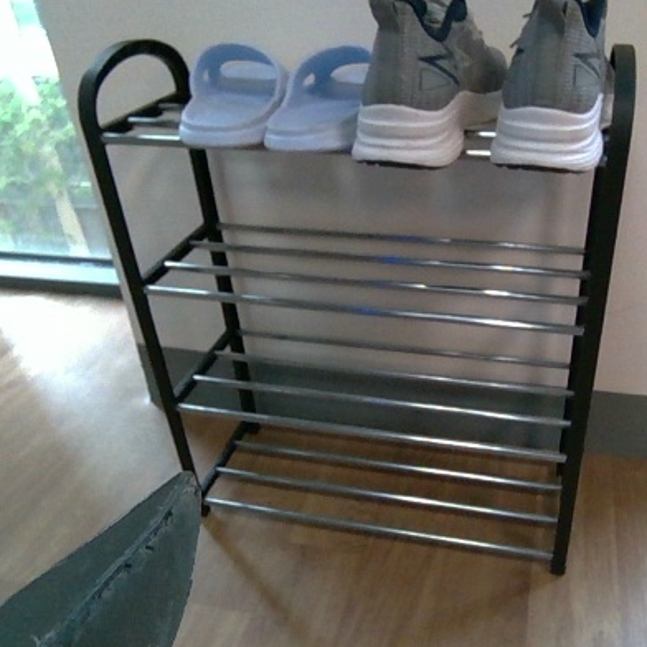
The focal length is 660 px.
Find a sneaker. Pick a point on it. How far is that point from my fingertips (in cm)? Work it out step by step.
Where the fingertips would meet: at (471, 497), depth ≈ 10.0 cm
Sneaker: at (548, 122), depth ≈ 50.2 cm
Forward = object depth − fingertip depth = 50.2 − 10.0 = 40.2 cm
Right of the fingertips ≈ 9.1 cm
Down from the fingertips ≈ -19.6 cm
Total distance = √(forward² + right² + down²) = √(40.2² + 9.1² + (-19.6)²) = 45.6 cm
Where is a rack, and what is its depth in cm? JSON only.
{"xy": [502, 489], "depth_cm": 92.4}
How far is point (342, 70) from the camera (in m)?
0.60
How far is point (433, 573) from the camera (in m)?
0.82
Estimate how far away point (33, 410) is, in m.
1.12
